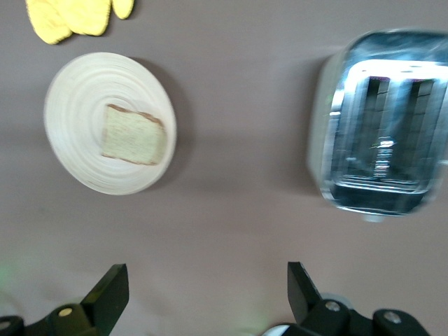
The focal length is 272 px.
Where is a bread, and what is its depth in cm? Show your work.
Position in the image: (133, 135)
Edges: (128, 161), (139, 112)
Span in pixels = sqrt((139 - 128)^2 + (161 - 112)^2) = 50 px
Actual span ≈ 10.8 cm
Depth = focal length * actual span / span in pixels = 272 * 10.8 / 50 = 58.8 cm
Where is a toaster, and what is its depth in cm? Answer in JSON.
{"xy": [384, 126], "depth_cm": 36.5}
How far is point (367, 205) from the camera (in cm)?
38.9
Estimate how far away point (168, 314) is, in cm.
73.0
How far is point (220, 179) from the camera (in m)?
0.61
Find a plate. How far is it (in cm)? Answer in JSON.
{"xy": [84, 99], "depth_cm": 59.1}
